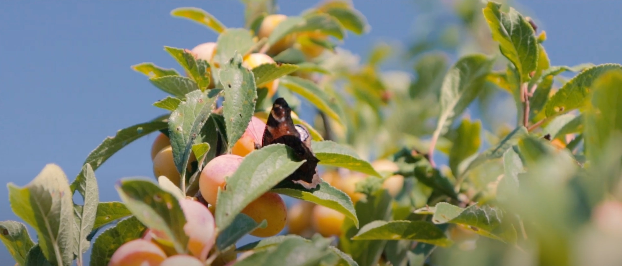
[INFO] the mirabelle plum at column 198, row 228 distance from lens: 29 cm
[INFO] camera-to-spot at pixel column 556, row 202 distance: 23 cm
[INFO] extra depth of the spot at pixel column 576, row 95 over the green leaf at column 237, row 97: 6 cm
